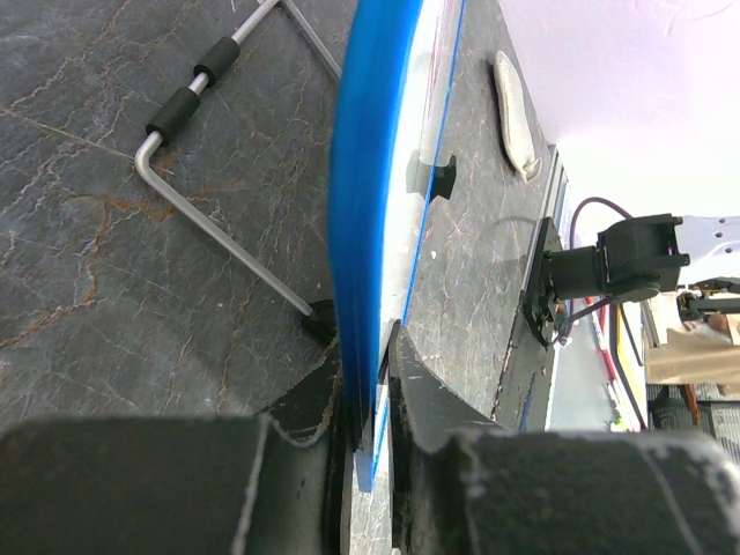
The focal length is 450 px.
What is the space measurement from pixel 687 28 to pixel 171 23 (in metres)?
0.68

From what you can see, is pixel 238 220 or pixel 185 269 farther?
pixel 238 220

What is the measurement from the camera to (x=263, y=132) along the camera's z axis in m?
0.23

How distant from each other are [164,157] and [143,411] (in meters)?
0.10

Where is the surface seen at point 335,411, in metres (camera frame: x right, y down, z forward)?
(-0.008, 0.026, 0.088)

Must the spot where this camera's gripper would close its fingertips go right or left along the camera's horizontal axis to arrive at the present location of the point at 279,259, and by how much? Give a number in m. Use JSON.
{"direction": "left", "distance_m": 0.046}

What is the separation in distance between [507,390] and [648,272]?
20.4 centimetres

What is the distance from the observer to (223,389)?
188 millimetres

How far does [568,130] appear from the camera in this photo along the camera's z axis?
2.476 feet

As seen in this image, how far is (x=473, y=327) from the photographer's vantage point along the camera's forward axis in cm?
39.4

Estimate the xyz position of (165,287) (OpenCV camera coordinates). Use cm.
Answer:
(-8.2, 0.3, 17.4)

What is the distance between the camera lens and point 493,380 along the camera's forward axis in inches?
16.20

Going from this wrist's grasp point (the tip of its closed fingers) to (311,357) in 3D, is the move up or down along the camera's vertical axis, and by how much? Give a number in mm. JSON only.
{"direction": "down", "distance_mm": 21}

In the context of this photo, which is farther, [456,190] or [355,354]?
[456,190]

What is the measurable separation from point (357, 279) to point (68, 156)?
0.14 metres

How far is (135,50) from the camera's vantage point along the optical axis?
0.18m

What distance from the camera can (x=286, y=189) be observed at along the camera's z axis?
0.24 m

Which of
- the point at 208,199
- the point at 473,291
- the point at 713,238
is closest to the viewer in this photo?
the point at 208,199

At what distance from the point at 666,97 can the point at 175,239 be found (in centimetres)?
75.9

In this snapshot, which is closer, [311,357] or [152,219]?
[152,219]

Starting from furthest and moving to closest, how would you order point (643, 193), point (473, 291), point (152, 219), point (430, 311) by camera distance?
1. point (643, 193)
2. point (473, 291)
3. point (430, 311)
4. point (152, 219)

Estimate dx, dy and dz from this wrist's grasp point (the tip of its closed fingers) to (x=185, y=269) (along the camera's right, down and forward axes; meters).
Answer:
(-0.075, -0.023, 0.033)

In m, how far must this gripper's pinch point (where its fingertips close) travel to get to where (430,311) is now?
0.19

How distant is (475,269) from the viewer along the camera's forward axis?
0.42 metres

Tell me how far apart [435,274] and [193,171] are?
20.7 cm

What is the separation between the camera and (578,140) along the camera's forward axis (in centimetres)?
76.5

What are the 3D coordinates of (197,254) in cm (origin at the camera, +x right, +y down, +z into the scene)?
(-7.5, -1.0, 18.8)
